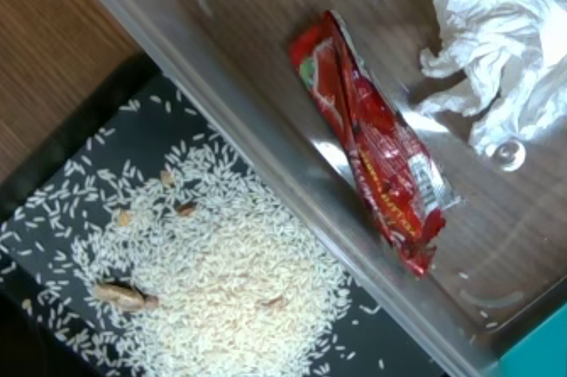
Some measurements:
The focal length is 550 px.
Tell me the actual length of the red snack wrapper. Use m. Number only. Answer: 0.128
